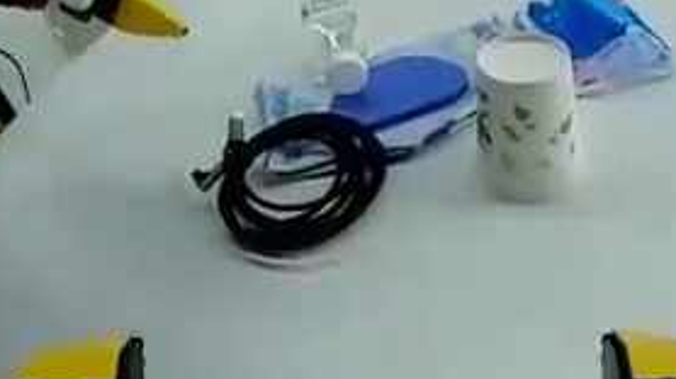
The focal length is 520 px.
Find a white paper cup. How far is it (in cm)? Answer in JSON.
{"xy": [531, 151], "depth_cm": 27.5}
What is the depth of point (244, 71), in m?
0.492
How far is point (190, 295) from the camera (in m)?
0.293
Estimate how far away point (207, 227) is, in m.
0.336
